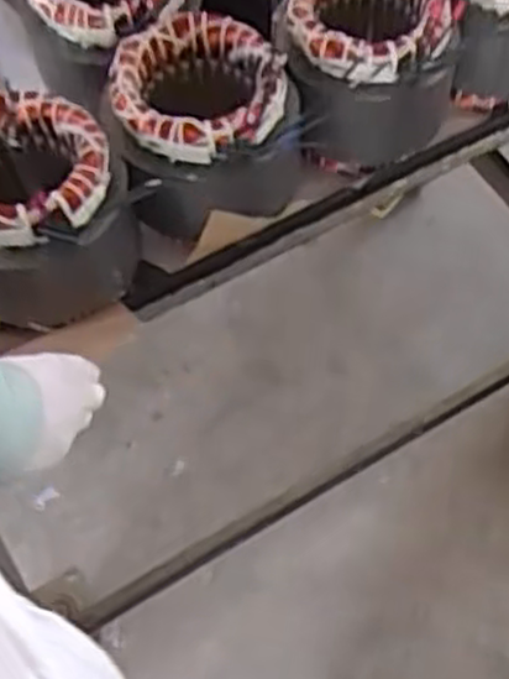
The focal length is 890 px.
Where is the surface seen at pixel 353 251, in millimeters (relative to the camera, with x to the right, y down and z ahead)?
(213, -181, 1925)

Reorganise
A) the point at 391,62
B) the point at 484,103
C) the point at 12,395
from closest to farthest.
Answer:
the point at 12,395, the point at 391,62, the point at 484,103

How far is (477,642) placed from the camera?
1449mm

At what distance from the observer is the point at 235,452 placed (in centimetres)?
170.8

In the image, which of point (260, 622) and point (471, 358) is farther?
point (471, 358)

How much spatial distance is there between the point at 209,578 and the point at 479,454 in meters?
0.54

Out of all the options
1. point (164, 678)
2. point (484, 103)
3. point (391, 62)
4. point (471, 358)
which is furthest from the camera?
point (471, 358)

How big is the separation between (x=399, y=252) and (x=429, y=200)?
13.4cm

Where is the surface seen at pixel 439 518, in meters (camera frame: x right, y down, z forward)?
(0.331, 0.320, 1.557)

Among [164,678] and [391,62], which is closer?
[391,62]

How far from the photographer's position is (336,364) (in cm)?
180.9

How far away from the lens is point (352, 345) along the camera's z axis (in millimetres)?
1832

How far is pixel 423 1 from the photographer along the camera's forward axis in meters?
0.79

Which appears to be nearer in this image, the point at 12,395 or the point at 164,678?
the point at 12,395

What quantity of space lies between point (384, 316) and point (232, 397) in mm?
361

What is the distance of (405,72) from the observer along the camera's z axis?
738mm

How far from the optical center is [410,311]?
1.86m

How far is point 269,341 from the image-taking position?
72.35 inches

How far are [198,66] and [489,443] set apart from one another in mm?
1037

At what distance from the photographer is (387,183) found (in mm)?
835

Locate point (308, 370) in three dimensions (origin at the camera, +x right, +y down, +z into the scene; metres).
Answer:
(0.109, 0.064, 1.803)

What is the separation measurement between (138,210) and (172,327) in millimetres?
1097

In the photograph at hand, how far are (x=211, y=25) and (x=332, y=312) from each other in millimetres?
1138
